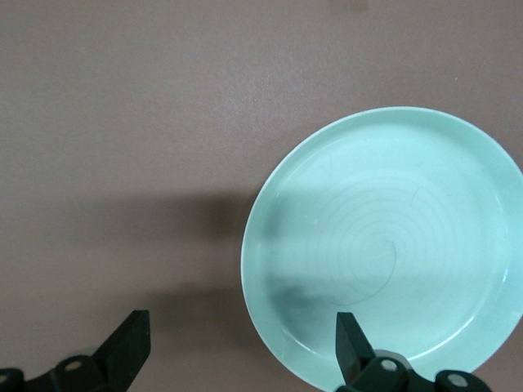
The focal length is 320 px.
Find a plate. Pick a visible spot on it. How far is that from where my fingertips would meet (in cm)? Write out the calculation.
Where the fingertips would meet: pixel (244, 319), depth ≈ 16.4 cm
Plate: pixel (387, 220), depth ≈ 20.2 cm
Ahead = object depth − fingertip depth = 20.2 − 16.4 = 3.8 cm
Right of the fingertips ≈ 9.0 cm
Down from the fingertips ≈ -4.9 cm
Total distance = √(ahead² + right² + down²) = √(3.8² + 9.0² + (-4.9)²) = 10.9 cm
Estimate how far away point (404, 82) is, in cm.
19.4
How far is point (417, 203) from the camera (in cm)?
20.2
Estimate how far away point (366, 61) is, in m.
0.191
